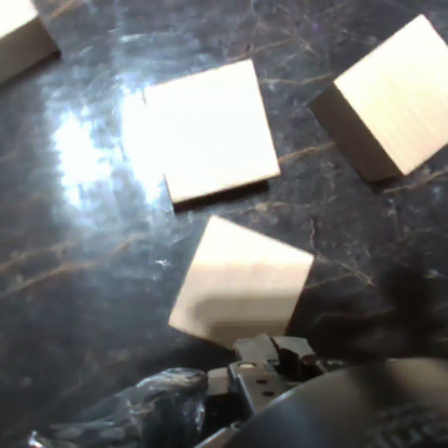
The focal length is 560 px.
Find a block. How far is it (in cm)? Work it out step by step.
Pixel: (402, 103)
Endpoints: (364, 58), (435, 151)
Size in the image = √((435 - 364)² + (151 - 58)²) = 117 px
Actual size ≈ 6.0 cm
Depth = focal length × actual size / size in the image = 560 × 6.0 / 117 = 28.7 cm
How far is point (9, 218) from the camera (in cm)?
34.7
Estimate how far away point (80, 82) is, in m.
0.347
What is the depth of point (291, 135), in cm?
34.7
